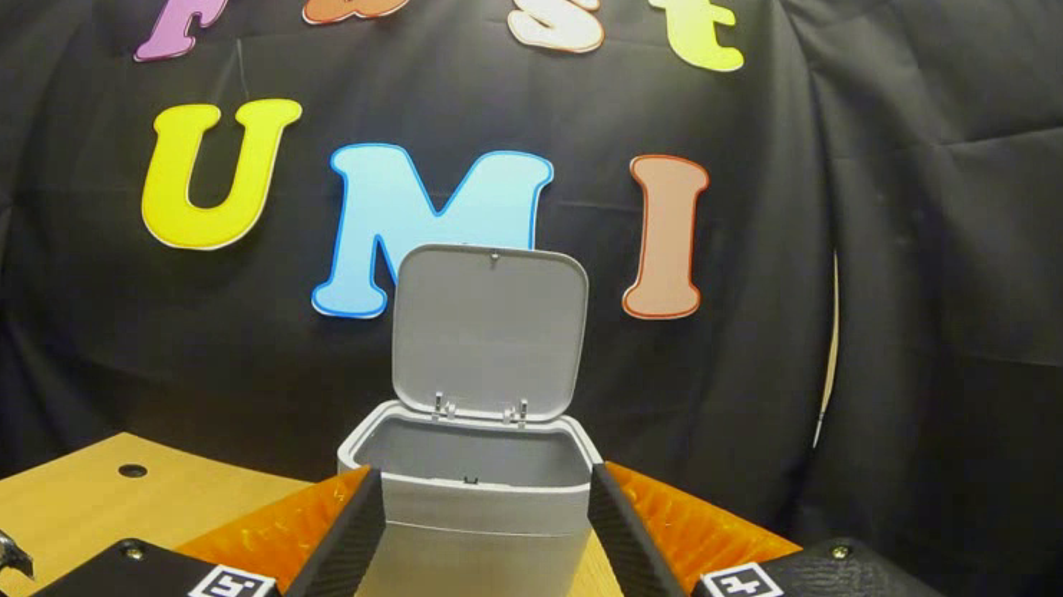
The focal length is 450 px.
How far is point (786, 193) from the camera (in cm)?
71.4
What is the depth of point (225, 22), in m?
0.69
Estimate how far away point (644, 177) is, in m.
0.70
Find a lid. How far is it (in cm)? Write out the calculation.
Pixel: (485, 302)
Edges: (394, 325), (581, 339)
Size in the image = √((581 − 394)² + (339 − 325)²) = 188 px
True size ≈ 19.1 cm
Depth = focal length × true size ÷ size in the image = 450 × 19.1 ÷ 188 = 45.7 cm
